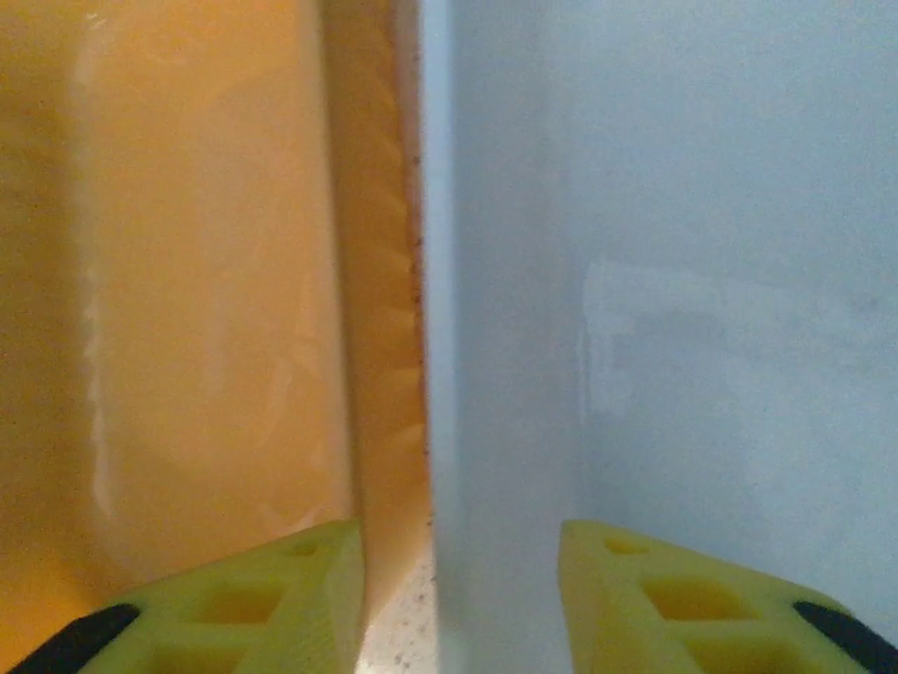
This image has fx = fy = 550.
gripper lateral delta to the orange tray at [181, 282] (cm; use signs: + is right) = -9.7
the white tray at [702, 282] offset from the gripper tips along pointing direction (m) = 0.063
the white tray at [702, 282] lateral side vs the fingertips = right
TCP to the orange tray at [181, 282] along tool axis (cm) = 11.4
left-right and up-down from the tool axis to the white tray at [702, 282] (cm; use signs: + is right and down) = (6.2, -2.4)
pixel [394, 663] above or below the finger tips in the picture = below
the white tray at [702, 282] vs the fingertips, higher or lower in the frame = higher
